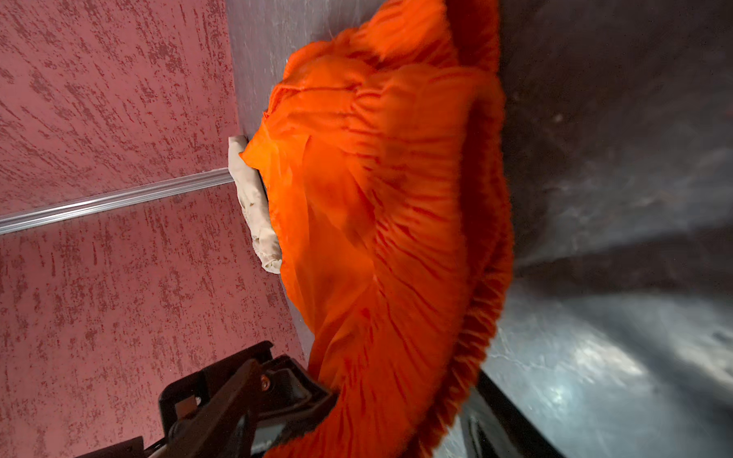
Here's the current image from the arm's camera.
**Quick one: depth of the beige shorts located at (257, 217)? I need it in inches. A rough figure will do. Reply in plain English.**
Measured from the camera, the beige shorts located at (257, 217) is 25 inches away.

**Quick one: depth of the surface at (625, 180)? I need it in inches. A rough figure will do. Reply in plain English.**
Measured from the camera, the surface at (625, 180) is 3 inches away.

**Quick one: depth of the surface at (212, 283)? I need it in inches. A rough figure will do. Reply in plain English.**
Measured from the camera, the surface at (212, 283) is 32 inches away.

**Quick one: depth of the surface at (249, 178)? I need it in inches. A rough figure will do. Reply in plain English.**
Measured from the camera, the surface at (249, 178) is 23 inches away.

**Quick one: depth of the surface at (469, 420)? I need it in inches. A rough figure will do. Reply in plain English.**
Measured from the camera, the surface at (469, 420) is 4 inches away.

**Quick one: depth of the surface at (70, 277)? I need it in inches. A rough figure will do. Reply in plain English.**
Measured from the camera, the surface at (70, 277) is 27 inches away.

